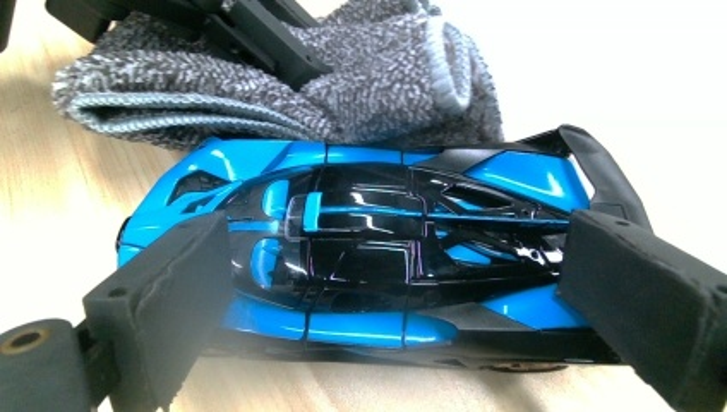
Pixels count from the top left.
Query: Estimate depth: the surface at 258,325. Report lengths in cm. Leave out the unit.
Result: 9.2
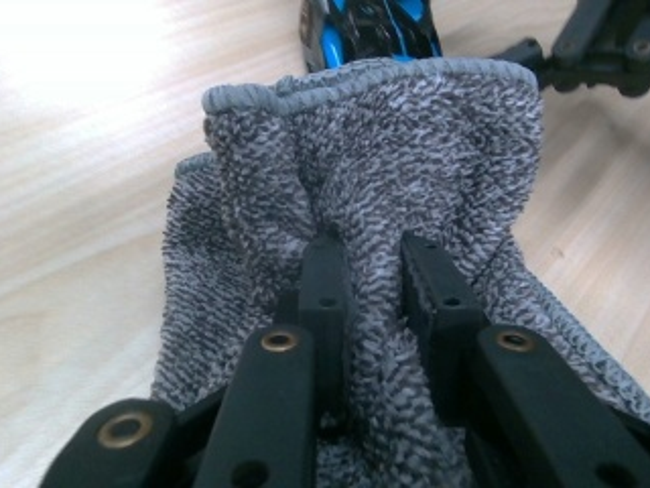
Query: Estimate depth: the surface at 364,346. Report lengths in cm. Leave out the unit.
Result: 8.4
